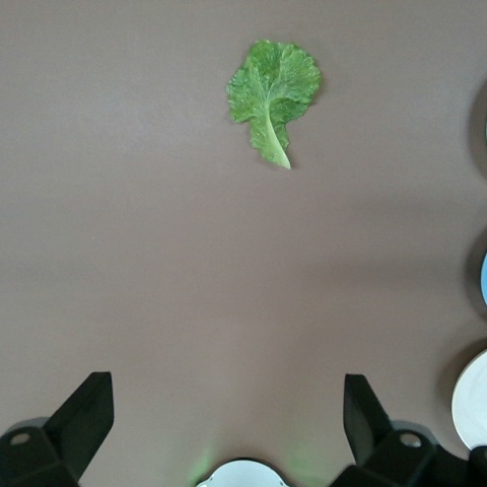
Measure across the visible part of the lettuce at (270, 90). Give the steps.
Physical size ≈ 14.2 cm
Edges: (251, 145), (288, 43)
Size in the image = √((288 − 251)² + (145 − 43)²) = 109 px
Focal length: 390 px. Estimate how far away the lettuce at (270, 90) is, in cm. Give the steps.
Depth = focal length × physical size / size in the image = 390 × 14.2 / 109 = 50.8 cm
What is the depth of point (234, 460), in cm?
69.7
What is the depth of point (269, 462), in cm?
69.1
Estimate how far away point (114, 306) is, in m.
0.646
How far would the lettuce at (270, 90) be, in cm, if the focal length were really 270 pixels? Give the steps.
Depth = focal length × physical size / size in the image = 270 × 14.2 / 109 = 35.2 cm
